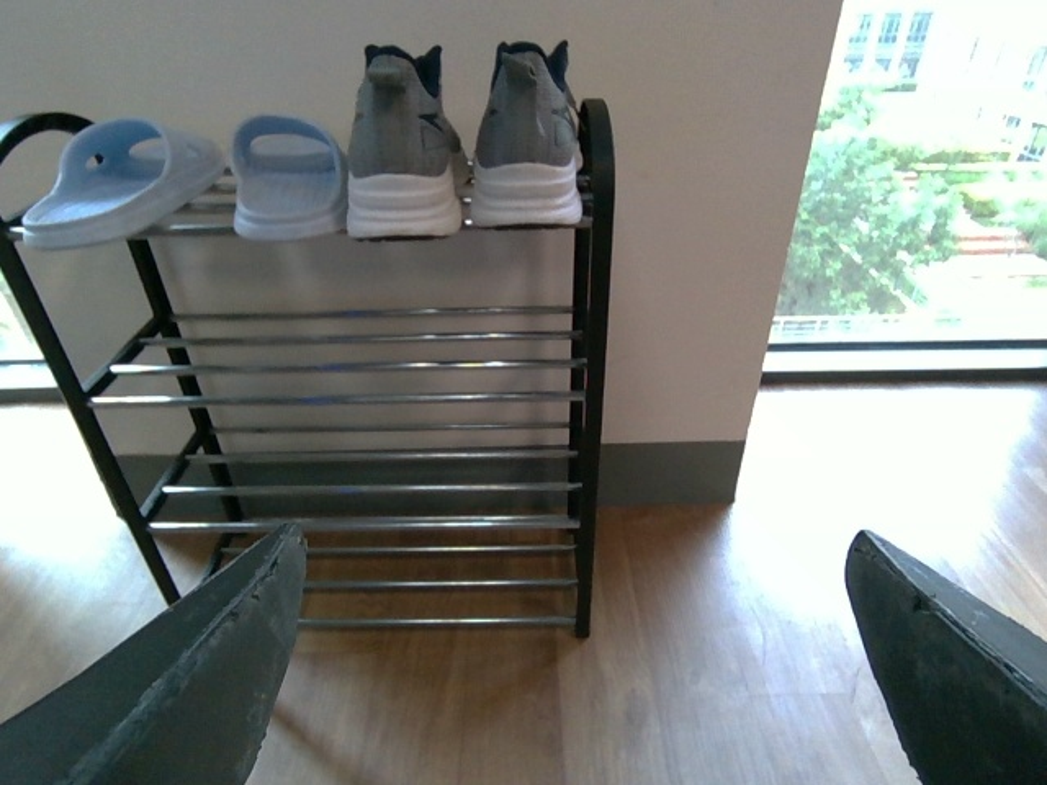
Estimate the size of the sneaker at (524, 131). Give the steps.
True span ≈ 13.2 cm
Edges: (522, 42), (527, 222)
Span in the image = √((527 − 522)² + (222 − 42)²) = 180 px
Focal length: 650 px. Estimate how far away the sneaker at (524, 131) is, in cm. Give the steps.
Depth = focal length × true span / span in the image = 650 × 13.2 / 180 = 47.7 cm
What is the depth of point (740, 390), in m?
0.870
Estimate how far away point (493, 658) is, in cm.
77.7
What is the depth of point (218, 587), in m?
0.081
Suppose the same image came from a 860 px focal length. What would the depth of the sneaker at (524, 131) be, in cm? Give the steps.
Depth = focal length × true span / span in the image = 860 × 13.2 / 180 = 63.1 cm
